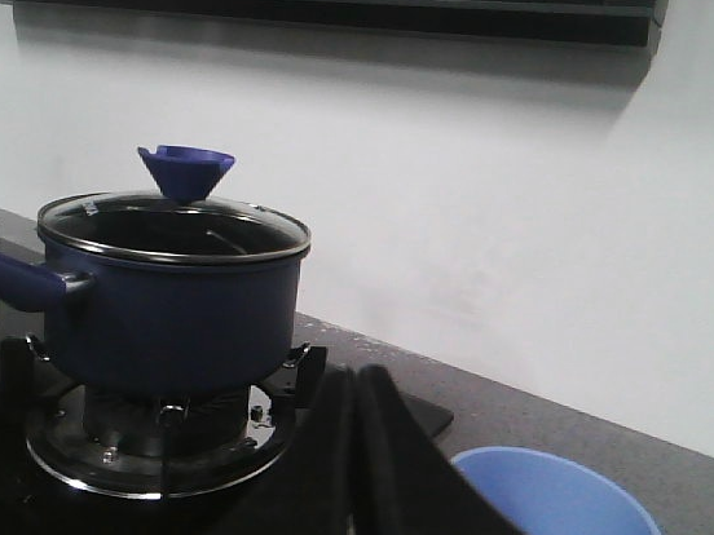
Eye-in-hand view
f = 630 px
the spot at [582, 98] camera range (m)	0.522
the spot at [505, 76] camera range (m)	0.552
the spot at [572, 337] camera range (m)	0.561
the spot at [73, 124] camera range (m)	0.860
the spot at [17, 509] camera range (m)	0.357
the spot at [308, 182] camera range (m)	0.677
